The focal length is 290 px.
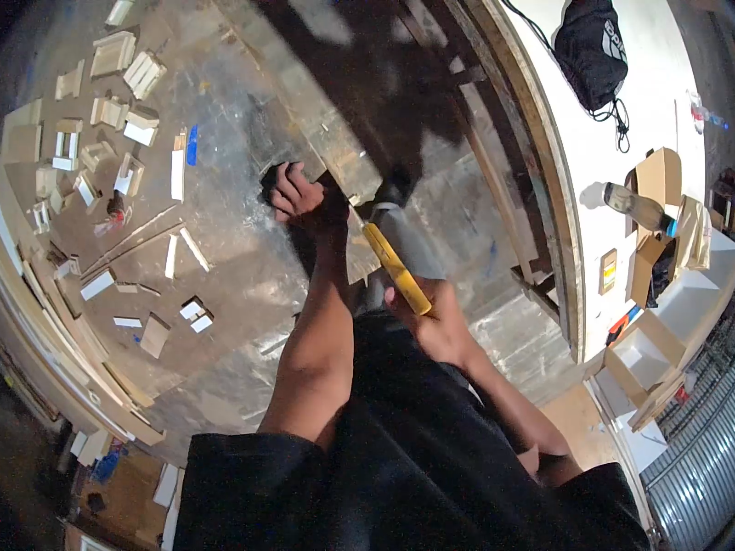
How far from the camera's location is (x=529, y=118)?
1.632 ft

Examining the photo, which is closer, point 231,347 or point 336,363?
point 336,363

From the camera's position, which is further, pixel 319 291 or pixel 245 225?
pixel 245 225

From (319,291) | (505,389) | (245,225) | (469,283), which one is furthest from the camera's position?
(469,283)

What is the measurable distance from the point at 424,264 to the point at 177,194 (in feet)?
1.88

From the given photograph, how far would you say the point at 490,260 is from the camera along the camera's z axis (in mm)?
1421

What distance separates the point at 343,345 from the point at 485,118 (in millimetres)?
1205

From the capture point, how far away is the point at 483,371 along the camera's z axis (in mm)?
293

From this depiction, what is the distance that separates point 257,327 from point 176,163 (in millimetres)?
388

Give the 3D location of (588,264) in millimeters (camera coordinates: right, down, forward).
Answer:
(665, -33, 667)

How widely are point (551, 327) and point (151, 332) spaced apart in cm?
223.8

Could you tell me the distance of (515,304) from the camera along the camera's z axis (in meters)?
1.58

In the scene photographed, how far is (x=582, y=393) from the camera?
2047 millimetres

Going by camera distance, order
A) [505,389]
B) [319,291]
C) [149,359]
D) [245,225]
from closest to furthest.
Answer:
[505,389] < [319,291] < [245,225] < [149,359]

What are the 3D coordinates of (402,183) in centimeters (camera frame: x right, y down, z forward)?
(15.4, -41.2, 121.8)

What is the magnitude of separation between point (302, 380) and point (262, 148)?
377 millimetres

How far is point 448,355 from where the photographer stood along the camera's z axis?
0.29 meters

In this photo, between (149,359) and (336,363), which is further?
(149,359)

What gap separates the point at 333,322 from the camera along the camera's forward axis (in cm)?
32.6

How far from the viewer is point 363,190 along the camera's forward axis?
1.19 metres

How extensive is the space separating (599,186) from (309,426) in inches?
32.47

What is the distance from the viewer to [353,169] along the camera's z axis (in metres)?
1.14

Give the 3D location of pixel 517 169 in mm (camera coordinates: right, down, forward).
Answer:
(768, -548, 1250)
